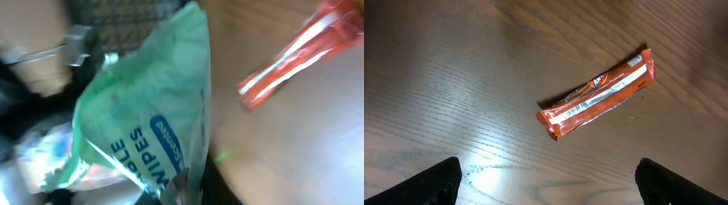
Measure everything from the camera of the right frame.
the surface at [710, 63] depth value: 294 mm.
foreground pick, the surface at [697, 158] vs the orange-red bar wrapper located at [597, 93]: The orange-red bar wrapper located at [597, 93].
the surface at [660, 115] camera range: 305 mm.
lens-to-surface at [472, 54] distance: 215 mm.
